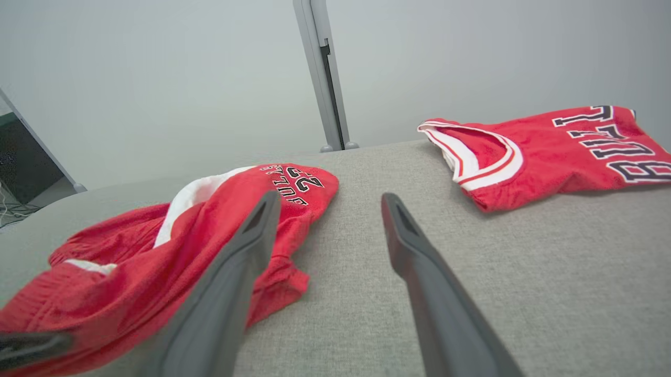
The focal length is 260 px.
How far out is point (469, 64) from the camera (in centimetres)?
56.1

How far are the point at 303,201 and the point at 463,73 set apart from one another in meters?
0.534

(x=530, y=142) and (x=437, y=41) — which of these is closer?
(x=530, y=142)

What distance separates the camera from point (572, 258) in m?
0.180

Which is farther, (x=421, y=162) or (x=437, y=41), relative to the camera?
(x=437, y=41)

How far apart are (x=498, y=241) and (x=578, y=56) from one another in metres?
0.593

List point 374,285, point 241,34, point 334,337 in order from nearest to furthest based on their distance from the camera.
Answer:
point 334,337, point 374,285, point 241,34

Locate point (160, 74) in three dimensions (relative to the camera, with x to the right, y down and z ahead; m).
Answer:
(-0.452, -0.288, 0.661)

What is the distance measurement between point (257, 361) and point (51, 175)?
2719 mm

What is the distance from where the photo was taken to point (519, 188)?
0.224 meters

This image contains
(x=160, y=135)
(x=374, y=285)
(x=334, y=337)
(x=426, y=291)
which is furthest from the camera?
(x=160, y=135)

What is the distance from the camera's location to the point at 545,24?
49.9 cm

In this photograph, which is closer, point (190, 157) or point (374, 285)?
point (374, 285)

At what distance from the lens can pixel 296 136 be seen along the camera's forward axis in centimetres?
71.1

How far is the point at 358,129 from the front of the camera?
2.240 feet

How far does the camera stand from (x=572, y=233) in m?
0.197

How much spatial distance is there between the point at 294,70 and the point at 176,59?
30.3cm

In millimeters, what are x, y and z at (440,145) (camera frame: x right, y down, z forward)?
(131, -48, 314)

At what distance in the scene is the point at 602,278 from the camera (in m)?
0.165

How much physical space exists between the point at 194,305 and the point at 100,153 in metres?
1.089

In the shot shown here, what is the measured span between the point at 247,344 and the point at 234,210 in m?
0.093

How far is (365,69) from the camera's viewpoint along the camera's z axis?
1.961ft

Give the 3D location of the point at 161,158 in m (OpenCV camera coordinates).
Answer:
(-0.551, -0.083, 0.817)
